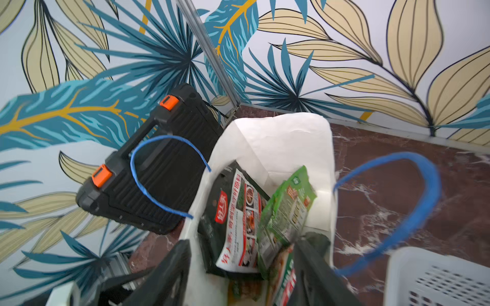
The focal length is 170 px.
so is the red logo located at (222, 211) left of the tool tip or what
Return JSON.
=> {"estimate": true}
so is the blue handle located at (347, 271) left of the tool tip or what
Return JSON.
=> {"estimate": false}
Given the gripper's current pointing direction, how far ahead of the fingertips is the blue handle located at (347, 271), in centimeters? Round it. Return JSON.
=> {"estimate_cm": 15}
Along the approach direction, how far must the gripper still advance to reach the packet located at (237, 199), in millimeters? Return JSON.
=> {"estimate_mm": 196}
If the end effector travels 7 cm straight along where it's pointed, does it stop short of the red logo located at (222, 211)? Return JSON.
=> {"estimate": true}
